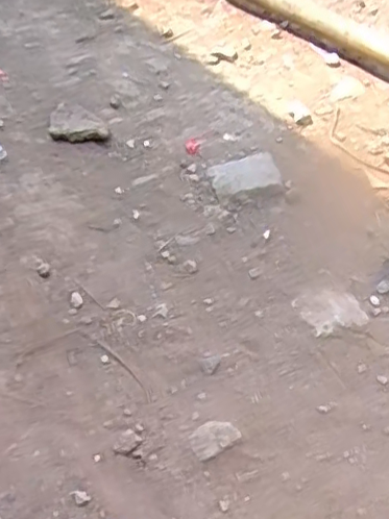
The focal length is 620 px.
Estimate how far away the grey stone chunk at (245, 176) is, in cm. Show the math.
Edges: (213, 190), (279, 170)
Actual span: about 13.7 cm
Apparent span = sqrt((279 - 213)^2 + (190 - 170)^2) = 69 px
Distance from the camera = focal length * actual span / apparent span = 620 * 13.7 / 69 = 123.1 cm
